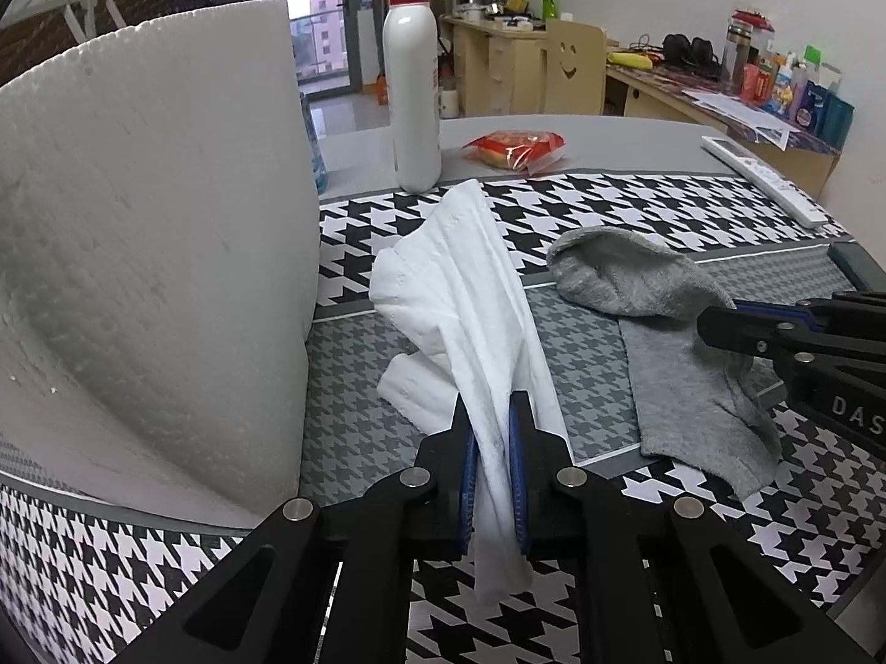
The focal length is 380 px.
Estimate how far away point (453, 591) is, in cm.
10.3
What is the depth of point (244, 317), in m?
0.100
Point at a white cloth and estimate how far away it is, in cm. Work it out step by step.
Position in the image: (469, 295)
Edge pixels: (402, 416), (549, 370)
Apparent size = √((549 - 402)² + (416 - 370)²) = 154 px
True size ≈ 5.9 cm
Distance from the camera = focal length × true size / apparent size = 380 × 5.9 / 154 = 14.6 cm
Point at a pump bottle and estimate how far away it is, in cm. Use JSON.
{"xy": [412, 90], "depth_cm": 22.1}
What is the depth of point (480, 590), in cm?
9.2
